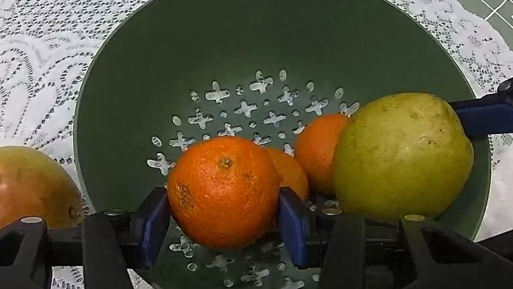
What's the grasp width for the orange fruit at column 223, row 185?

4.1 centimeters

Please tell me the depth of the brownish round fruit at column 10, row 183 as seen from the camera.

16.4 centimeters

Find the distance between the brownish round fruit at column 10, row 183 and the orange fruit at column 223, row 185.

11.1 centimeters

